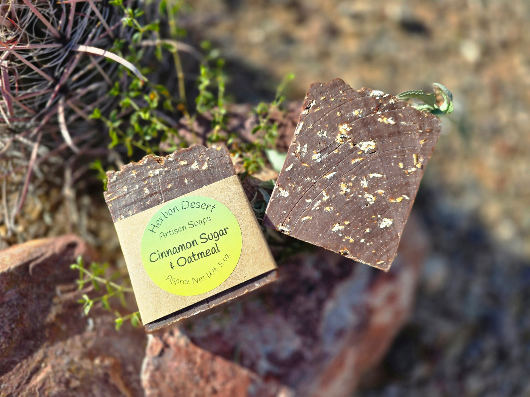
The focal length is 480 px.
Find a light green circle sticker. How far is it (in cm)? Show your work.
Location: (190, 245)
Endpoints: (152, 279), (230, 210)
Size in the image = √((230 - 152)² + (279 - 210)²) = 104 px
True size ≈ 5.1 cm
Distance = focal length · true size / size in the image = 480 · 5.1 / 104 = 23.5 cm
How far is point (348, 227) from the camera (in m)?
0.236
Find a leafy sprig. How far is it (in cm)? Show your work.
Location: (99, 286)
Endpoints: (76, 262), (136, 326)
Size in the image = √((136 - 76)² + (326 - 262)²) = 88 px
True size ≈ 5.0 cm
Distance = focal length · true size / size in the image = 480 · 5.0 / 88 = 27.3 cm
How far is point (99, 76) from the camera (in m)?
0.297
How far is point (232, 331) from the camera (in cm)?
30.2
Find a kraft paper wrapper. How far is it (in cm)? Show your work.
Location: (241, 273)
Endpoints: (131, 281), (257, 221)
Size in the image = √((257 - 131)² + (281 - 221)²) = 140 px
True size ≈ 6.8 cm
Distance = focal length · true size / size in the image = 480 · 6.8 / 140 = 23.3 cm
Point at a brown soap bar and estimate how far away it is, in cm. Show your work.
Location: (353, 171)
Endpoints: (324, 247), (382, 93)
Size in the image = √((382 - 324)² + (247 - 93)²) = 165 px
True size ≈ 8.1 cm
Distance = focal length · true size / size in the image = 480 · 8.1 / 165 = 23.6 cm
